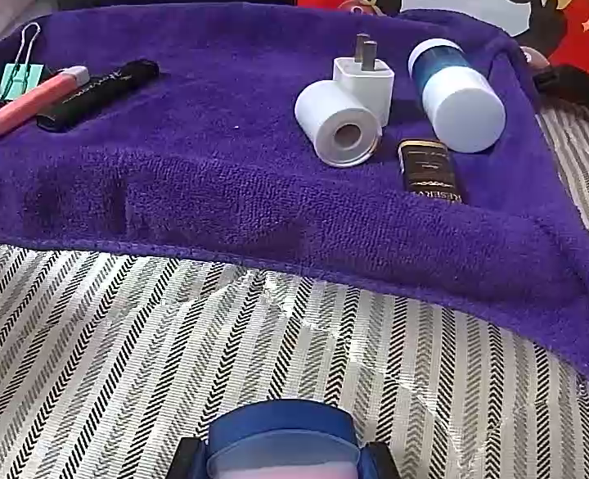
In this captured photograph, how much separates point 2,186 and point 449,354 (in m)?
0.167

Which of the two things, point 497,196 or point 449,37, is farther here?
point 449,37

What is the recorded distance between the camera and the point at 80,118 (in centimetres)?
25.0

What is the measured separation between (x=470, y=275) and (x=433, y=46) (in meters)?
0.165

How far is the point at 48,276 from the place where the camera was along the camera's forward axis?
0.550ft

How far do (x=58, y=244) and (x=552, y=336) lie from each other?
177 mm

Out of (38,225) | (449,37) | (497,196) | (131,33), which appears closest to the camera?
(38,225)

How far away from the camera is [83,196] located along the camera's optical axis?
0.162m

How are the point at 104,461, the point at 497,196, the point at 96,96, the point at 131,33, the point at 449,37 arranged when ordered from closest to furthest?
the point at 104,461 < the point at 497,196 < the point at 96,96 < the point at 449,37 < the point at 131,33

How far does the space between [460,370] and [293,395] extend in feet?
0.166

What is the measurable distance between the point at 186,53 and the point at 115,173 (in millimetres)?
190

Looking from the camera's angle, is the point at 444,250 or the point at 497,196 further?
the point at 497,196

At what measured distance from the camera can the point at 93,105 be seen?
10.06 inches

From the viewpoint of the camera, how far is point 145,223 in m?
0.166

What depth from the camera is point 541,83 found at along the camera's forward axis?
28.7 centimetres

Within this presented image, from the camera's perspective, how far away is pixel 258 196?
147 mm

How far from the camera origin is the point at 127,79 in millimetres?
272

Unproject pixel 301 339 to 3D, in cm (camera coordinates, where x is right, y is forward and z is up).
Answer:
(0.2, 14.9, -3.0)

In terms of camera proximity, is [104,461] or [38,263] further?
[38,263]

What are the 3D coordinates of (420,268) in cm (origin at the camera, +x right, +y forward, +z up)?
(3.8, 14.8, -0.8)

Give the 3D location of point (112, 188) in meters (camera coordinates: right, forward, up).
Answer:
(-0.059, 0.158, 0.018)

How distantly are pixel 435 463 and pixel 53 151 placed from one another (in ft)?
0.519

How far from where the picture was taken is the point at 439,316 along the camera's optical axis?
15.7cm
